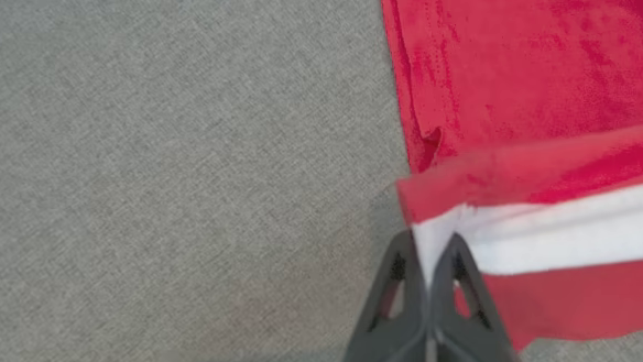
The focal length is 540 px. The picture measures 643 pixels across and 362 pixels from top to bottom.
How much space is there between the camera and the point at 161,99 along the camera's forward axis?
0.248 m

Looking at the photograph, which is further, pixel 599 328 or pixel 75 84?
pixel 75 84

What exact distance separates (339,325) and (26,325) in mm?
120

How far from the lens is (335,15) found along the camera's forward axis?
0.805ft

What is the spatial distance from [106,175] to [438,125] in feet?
0.450

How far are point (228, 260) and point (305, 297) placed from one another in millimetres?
34

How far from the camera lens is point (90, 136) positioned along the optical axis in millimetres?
248

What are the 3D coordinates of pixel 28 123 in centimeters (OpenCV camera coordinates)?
(-12.0, -2.4, 25.4)

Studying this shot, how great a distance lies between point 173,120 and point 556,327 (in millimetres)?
180

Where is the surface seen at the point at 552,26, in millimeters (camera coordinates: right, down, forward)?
(100, -68, 223)

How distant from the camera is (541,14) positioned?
8.83 inches

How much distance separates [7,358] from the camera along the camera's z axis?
0.234 m

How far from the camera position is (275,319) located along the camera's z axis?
0.728 feet

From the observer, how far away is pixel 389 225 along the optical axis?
0.222m

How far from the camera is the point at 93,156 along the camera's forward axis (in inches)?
9.70

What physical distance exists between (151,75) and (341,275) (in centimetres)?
11.9

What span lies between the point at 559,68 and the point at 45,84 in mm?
220

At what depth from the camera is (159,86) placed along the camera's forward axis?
0.249m

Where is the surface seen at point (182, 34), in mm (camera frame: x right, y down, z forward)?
(-60, -64, 253)
